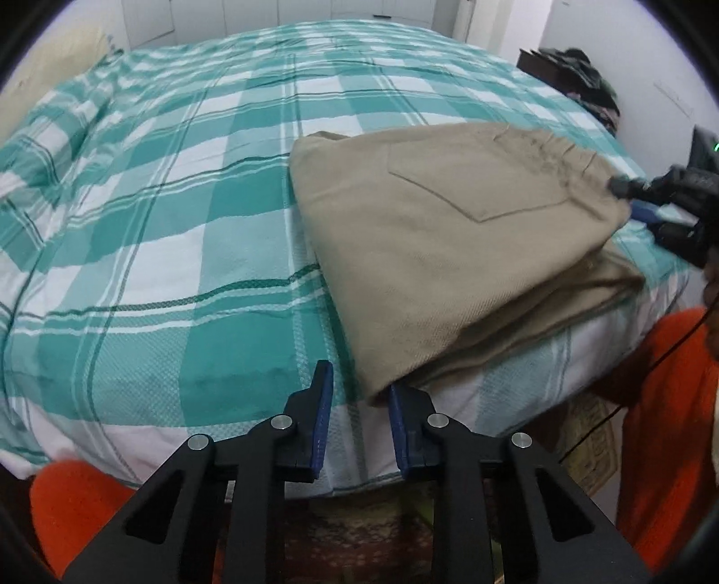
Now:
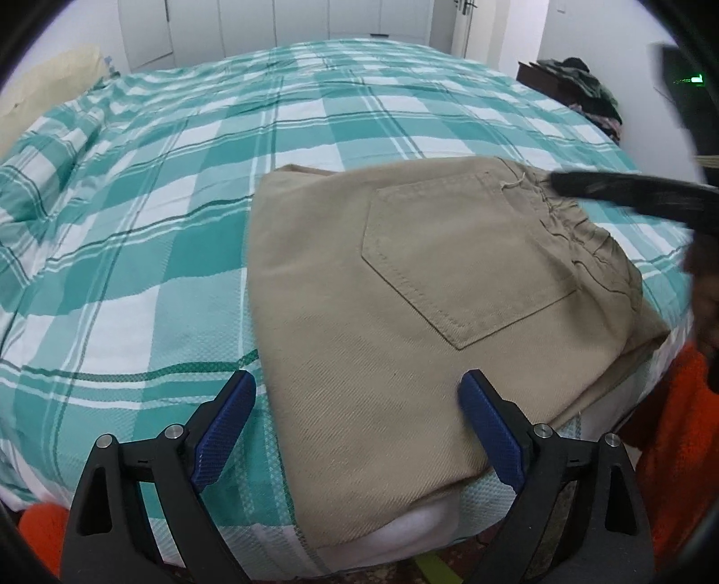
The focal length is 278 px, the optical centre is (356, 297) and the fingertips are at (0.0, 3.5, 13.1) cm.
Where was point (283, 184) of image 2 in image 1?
[318, 142]
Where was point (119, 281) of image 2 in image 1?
[157, 225]
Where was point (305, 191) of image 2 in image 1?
[339, 145]
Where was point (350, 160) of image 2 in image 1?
[370, 129]
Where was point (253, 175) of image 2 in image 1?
[283, 138]
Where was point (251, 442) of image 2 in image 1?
[310, 333]
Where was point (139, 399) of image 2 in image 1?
[191, 317]
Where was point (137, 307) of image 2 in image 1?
[181, 243]
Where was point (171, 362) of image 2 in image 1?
[224, 282]
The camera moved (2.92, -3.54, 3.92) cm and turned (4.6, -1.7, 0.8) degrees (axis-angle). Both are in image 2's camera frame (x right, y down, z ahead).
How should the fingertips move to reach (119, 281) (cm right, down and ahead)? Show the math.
In image 1: (157, 225)
Lens distortion: too large to triangulate
Depth by eye: about 18.5 cm
Right of the camera: about -21.7 cm
Down from the camera: about -1.5 cm
Offset = (right, down, depth) - fingertips = (-21.7, -1.5, 18.5) - (0.0, 3.5, 13.1) = (-21.7, -5.0, 5.4) cm
Between the fingers? no
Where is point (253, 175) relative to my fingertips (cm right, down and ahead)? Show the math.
In image 1: (283, 138)
Lens distortion: large, but it has little effect on this depth
With the camera's turn undone = (283, 138) rotated by (-4.6, 1.7, -0.8) degrees = (293, 168)
Disparity in x = 293 - 253 = 40 px
Pixels from centre = 293 - 356 = -63 px
Depth = (focal length * move right - pixels from centre * move ahead) / disparity = (278 * 2.92 - (-63) * 3.92) / 40 = (811.76 - (-246.96)) / 40 = 1058.72 / 40 = 26.5 cm
Right of the camera: about -11.1 cm
Down from the camera: about -13.2 cm
Offset = (right, down, depth) - fingertips = (-11.1, -13.2, 26.5) - (0.0, 3.5, 13.1) = (-11.1, -16.7, 13.4) cm
Between the fingers? no
